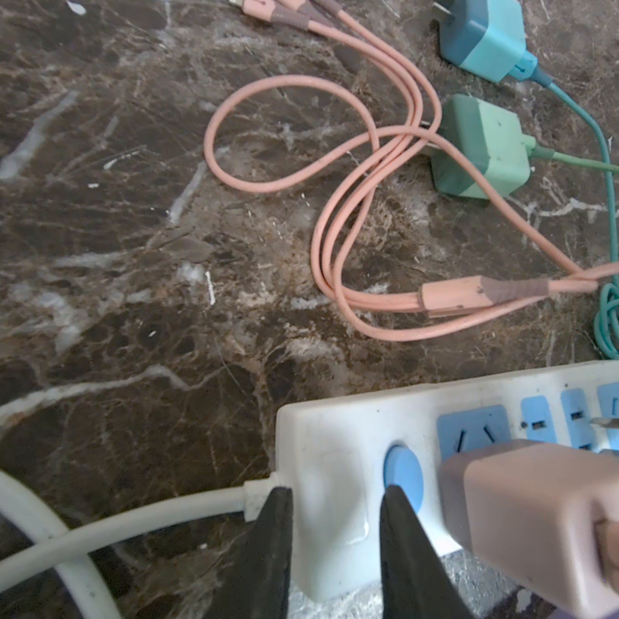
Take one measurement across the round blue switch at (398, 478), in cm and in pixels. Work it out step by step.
Actual size: about 1.3 cm
Endpoints: (383, 478), (422, 478)
Size in pixels = 422 - 383 = 39 px
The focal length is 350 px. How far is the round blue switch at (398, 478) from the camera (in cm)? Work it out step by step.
Distance = focal length * actual size / size in pixels = 350 * 1.3 / 39 = 11.7 cm
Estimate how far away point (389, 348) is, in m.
0.16
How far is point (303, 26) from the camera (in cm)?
17.1
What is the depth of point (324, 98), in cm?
17.5
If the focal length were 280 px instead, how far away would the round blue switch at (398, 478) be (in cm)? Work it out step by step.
Distance = focal length * actual size / size in pixels = 280 * 1.3 / 39 = 9.3 cm
